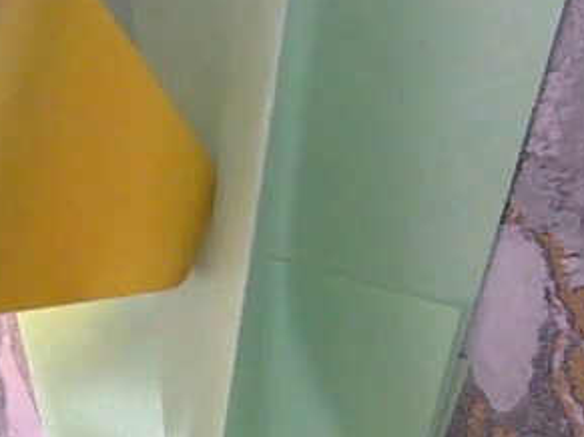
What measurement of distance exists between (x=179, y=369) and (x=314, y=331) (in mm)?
22

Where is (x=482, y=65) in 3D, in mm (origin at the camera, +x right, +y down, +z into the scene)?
(23, -19, 104)

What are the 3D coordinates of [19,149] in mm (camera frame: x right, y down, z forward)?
(-23, -6, 63)

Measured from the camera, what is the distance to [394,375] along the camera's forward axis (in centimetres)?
10.0

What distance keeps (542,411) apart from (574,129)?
1.29 inches

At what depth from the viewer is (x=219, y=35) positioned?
0.126 m

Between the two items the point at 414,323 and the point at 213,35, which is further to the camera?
the point at 213,35

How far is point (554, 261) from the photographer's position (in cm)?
9.4

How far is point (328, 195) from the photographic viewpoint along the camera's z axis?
0.362ft

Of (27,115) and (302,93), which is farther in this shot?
(302,93)

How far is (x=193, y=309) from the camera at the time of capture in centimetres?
11.4

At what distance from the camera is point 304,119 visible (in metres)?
0.115

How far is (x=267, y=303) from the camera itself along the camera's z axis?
111mm

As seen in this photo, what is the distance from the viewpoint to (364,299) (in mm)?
104

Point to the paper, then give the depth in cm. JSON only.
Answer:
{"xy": [398, 117], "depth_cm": 10.8}

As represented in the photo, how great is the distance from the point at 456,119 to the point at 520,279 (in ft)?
0.073

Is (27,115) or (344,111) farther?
(344,111)
